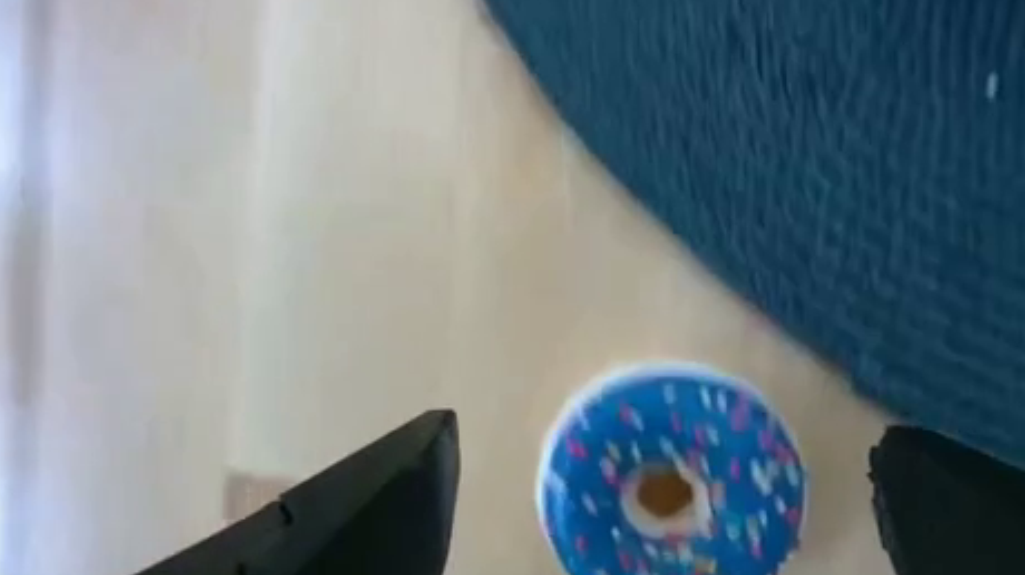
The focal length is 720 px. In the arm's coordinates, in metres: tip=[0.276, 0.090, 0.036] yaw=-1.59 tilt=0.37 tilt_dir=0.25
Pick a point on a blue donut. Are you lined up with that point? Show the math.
Blue donut: pixel (671, 498)
Spot straight below the gripper: (676, 434)
Error right in the image ≈ -0.001 m
Error up in the image ≈ -0.012 m
Image right, in the arm's axes = (cos(yaw), sin(yaw)) = (cos(-1.59), sin(-1.59)) = (-0.019, -1.000)
Image up, in the arm's axes = (-sin(yaw), cos(yaw)) = (1.000, -0.019)
Move = error right * image right + error up * image up = -0.001 * (-0.019, -1.000) + (-0.012) * (1.000, -0.019) = (-0.012, 0.001) m
Target = tip + move = (0.276, 0.090) + (-0.012, 0.001) = (0.264, 0.091) m
Distance to move = sqrt((-0.012)^2 + 0.001^2) = 0.012 m
Lined up (within 0.02 m)? 0.012 < 0.02, so yes
